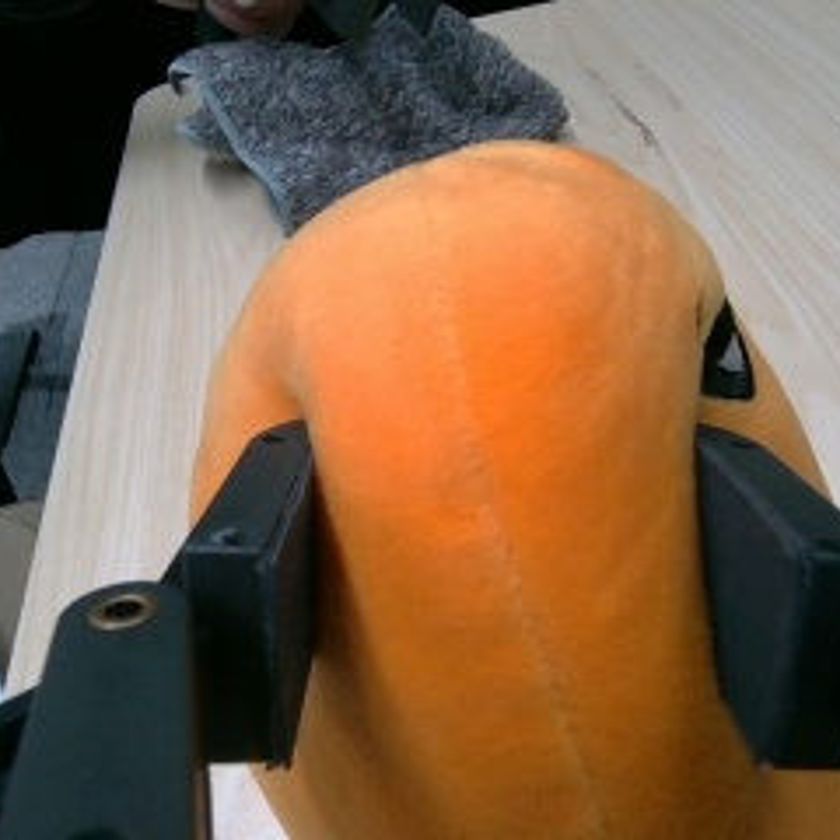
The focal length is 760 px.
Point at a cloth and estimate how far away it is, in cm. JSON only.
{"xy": [334, 113], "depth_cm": 34.1}
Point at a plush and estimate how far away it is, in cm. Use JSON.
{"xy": [470, 327], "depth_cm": 7.9}
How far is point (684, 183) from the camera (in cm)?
33.0
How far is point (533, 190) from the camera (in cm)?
8.6
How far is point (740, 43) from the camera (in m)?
0.42
